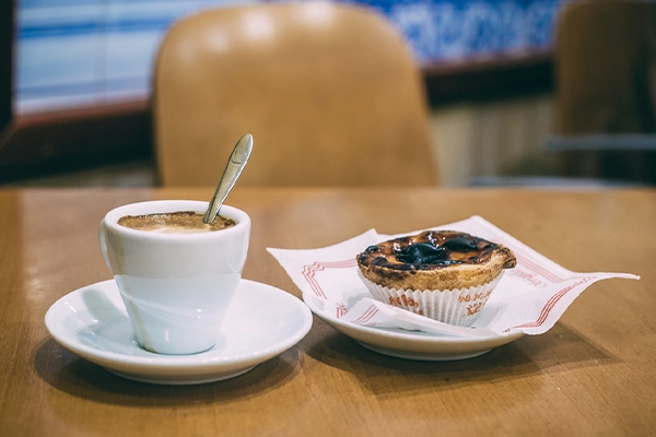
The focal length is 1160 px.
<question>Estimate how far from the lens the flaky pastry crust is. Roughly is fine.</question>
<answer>21 inches.</answer>
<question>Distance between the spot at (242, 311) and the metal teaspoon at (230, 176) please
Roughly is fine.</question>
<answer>3 inches.</answer>
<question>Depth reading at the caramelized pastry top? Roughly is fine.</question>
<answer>22 inches.</answer>
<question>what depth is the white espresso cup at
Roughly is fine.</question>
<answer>19 inches.</answer>
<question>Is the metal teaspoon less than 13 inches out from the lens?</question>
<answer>No.</answer>
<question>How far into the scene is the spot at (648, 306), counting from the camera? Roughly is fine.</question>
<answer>24 inches.</answer>
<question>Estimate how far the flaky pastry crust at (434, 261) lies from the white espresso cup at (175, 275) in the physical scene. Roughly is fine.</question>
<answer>5 inches.</answer>
